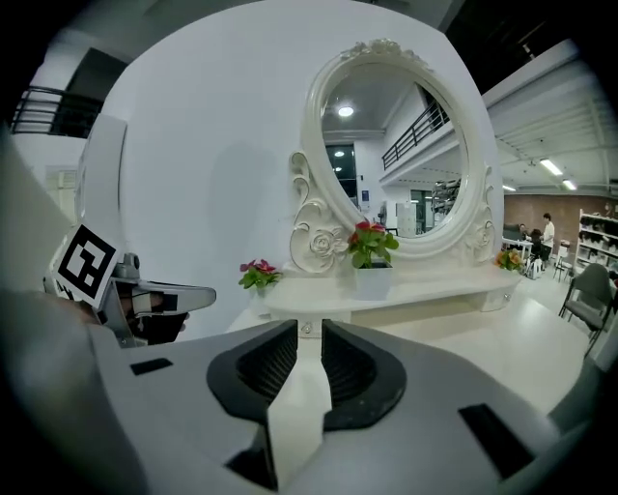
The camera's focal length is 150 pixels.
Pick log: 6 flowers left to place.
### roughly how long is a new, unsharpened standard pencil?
About 19 cm

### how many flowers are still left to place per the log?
6 flowers

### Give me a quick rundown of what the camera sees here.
A gripper with black fingers is pointed at a white dressing table with an ornate oval mirror and small flowering plants on its shelf. A second device with a black-and-white square marker is on the left. Behind on the right is a room with people, chairs and shelving.

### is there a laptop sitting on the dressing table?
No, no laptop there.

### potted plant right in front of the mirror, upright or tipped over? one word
Upright

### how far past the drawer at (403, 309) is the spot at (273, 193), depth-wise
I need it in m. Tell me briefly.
0.072 m, approximately.

